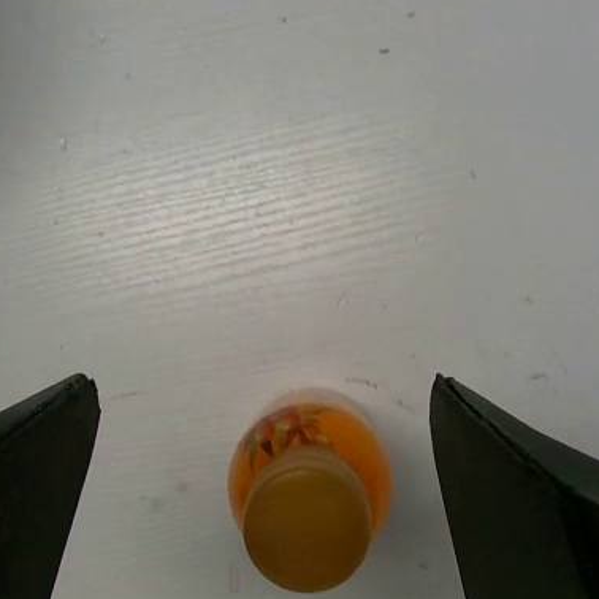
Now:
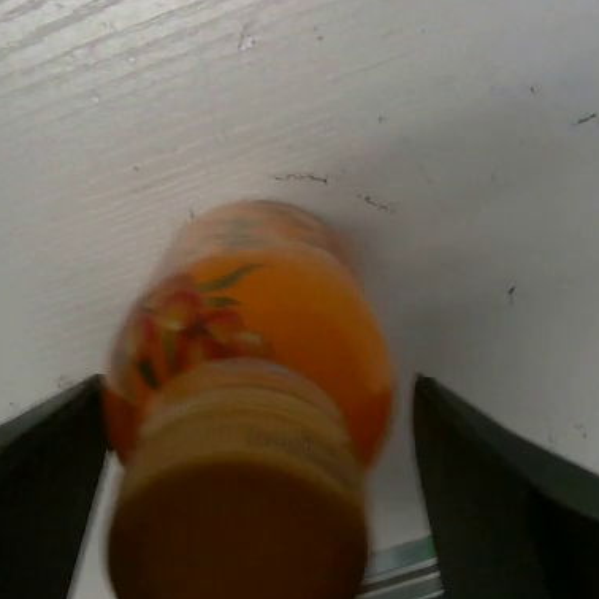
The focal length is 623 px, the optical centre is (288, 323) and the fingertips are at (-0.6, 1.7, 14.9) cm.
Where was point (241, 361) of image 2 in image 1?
[318, 447]
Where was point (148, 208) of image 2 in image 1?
[264, 383]
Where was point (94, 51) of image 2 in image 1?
[256, 292]
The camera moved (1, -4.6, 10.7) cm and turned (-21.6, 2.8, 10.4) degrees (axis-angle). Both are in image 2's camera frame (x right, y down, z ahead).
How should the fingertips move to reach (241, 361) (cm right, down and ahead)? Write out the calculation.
In image 1: (318, 447)
Lens distortion: small
With the camera's turn undone = (318, 447) rotated by (21.6, -2.8, -10.4) degrees = (288, 206)
Disparity in y = 206 − 361 = -155 px
Pixels from centre = 206 − 323 = -117 px
Depth = (focal length × move down − pixels from centre × move ahead) ÷ disparity = (623 × (-4.6) − (-117) × 10.7) ÷ (-155) = (-2865.8 − (-1251.9)) ÷ (-155) = -1613.9 ÷ (-155) = 10.4 cm
Right of the camera = (x − centre x) × depth ÷ focal length = (241 − 288) × 10.4 ÷ 623 = -0.8 cm
Down from the camera = (y − centre y) × depth ÷ focal length = (361 − 323) × 10.4 ÷ 623 = 0.6 cm
From the fingertips = (right, down, depth) − fingertips = (-0.8, 0.6, 10.4) − (-0.6, 1.7, 14.9) = (-0.2, -1.1, -4.5) cm
Between the fingers? no
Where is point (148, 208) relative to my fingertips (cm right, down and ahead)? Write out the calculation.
In image 1: (264, 383)
Lens distortion: small
With the camera's turn undone = (264, 383) rotated by (21.6, -2.8, -10.4) degrees = (221, 151)
Disparity in x = 221 − 148 = 73 px
Pixels from centre = 221 − 288 = -67 px
Depth = (focal length × move right − pixels from centre × move ahead) ÷ disparity = (623 × 1 − (-67) × 10.7) ÷ 73 = (623 − (-716.9)) ÷ 73 = 1339.9 ÷ 73 = 18.4 cm
Right of the camera = (x − centre x) × depth ÷ focal length = (148 − 288) × 18.4 ÷ 623 = -4.1 cm
Down from the camera = (y − centre y) × depth ÷ focal length = (208 − 323) × 18.4 ÷ 623 = -3.4 cm
From the fingertips = (right, down, depth) − fingertips = (-4.1, -3.4, 18.4) − (-0.6, 1.7, 14.9) = (-3.5, -5.1, 3.5) cm
Between the fingers? no
